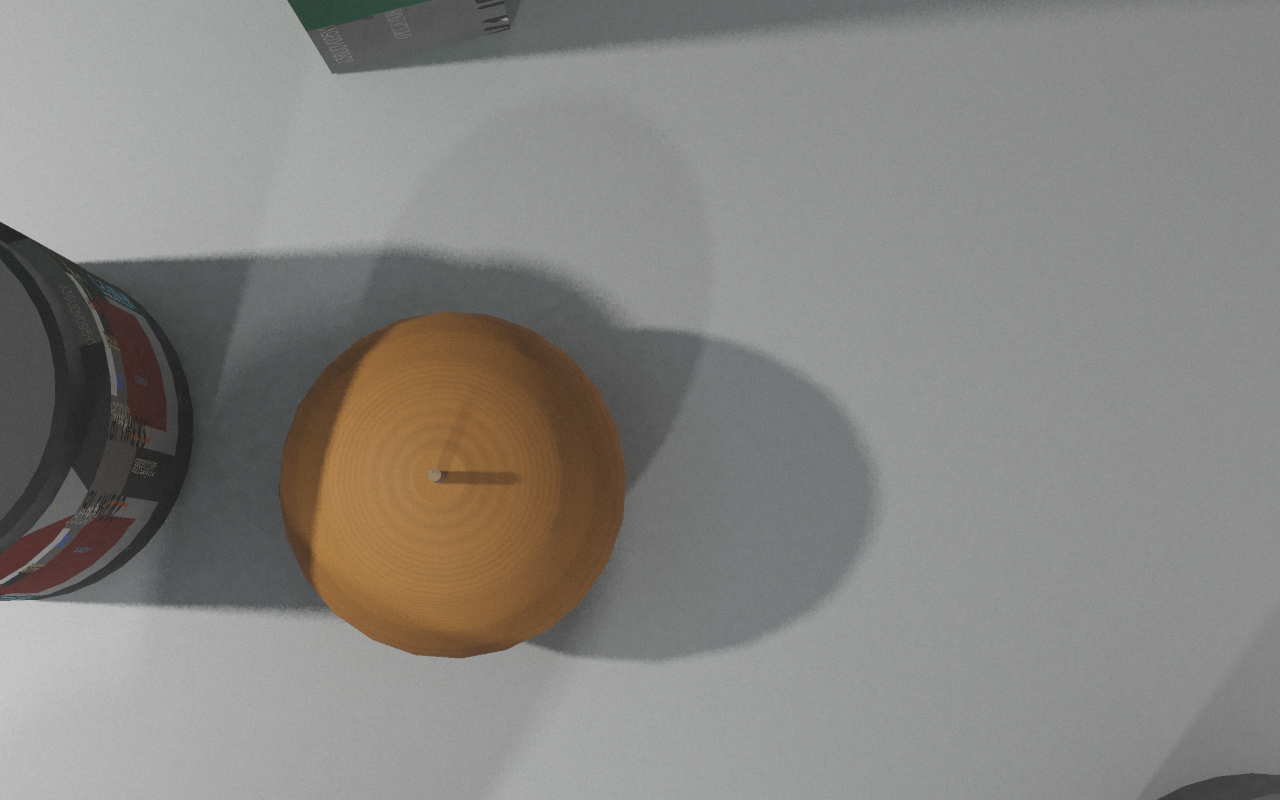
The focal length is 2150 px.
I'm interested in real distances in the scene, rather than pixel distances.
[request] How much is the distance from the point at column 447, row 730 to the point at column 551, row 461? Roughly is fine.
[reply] About 9cm
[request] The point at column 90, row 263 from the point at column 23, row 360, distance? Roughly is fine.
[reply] About 11cm
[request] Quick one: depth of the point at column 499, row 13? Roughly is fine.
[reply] About 47cm
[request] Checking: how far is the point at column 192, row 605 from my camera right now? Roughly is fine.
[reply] About 48cm
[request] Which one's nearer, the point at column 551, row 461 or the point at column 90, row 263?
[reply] The point at column 551, row 461
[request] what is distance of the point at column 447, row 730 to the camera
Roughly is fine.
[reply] About 48cm
